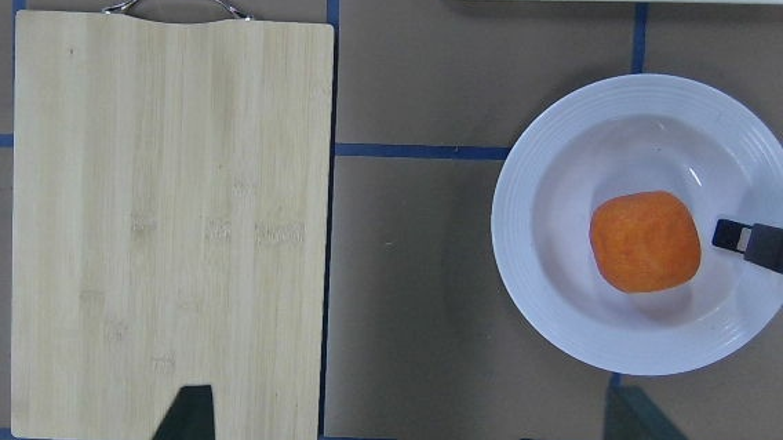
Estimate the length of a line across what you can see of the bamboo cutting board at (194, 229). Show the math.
Actual span ≈ 24.1 cm
Opposite edges: (15, 223), (325, 235)
Span in pixels = √((325 − 15)² + (235 − 223)²) = 310 px
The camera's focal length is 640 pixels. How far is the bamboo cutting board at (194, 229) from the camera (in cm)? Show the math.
Distance from the camera = focal length × actual span ÷ span in pixels = 640 × 24.1 ÷ 310 = 49.8 cm
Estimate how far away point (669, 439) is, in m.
0.122
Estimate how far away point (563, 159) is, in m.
0.481
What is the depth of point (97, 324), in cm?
50.2
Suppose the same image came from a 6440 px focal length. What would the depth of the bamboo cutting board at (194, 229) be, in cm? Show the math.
Distance from the camera = focal length × actual span ÷ span in pixels = 6440 × 24.1 ÷ 310 = 500.7 cm
